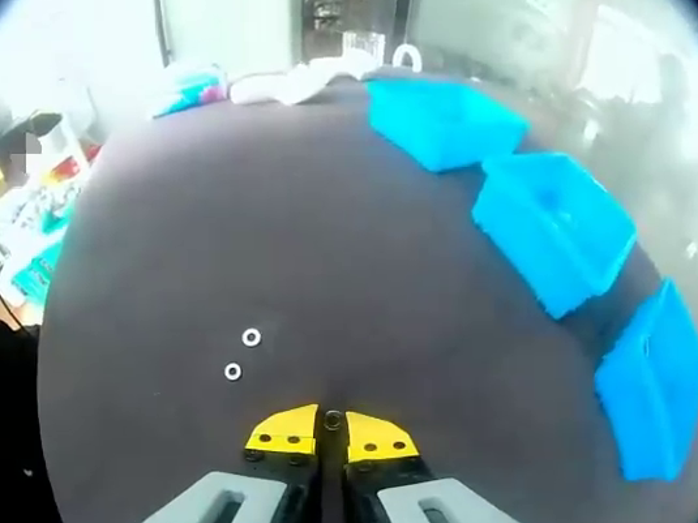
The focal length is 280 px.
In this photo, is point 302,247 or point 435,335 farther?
point 302,247

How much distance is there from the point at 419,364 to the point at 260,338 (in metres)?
0.084

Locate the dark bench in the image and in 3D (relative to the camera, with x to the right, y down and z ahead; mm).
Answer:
(335,245), at (-8, -10, 176)

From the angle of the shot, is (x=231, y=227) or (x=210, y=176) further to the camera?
(x=210, y=176)

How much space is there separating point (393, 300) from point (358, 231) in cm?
5.5

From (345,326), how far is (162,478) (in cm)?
13.2

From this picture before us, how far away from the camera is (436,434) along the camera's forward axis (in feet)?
0.361

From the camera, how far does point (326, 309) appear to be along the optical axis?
0.148 m

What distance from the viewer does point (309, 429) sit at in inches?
3.16

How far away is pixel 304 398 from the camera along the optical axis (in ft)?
0.388

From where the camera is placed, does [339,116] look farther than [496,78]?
No

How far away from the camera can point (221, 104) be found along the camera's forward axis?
329 millimetres

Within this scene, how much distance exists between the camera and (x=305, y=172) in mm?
222

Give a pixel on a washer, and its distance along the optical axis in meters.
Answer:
(334, 418), 0.113 meters

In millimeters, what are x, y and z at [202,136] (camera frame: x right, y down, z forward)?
(-168, -150, 267)

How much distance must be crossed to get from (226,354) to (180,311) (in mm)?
42

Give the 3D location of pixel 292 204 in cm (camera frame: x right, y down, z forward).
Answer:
(-4.1, -4.2, 19.7)

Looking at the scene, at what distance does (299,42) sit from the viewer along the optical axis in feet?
1.515

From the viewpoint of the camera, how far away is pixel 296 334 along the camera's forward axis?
13.8 centimetres
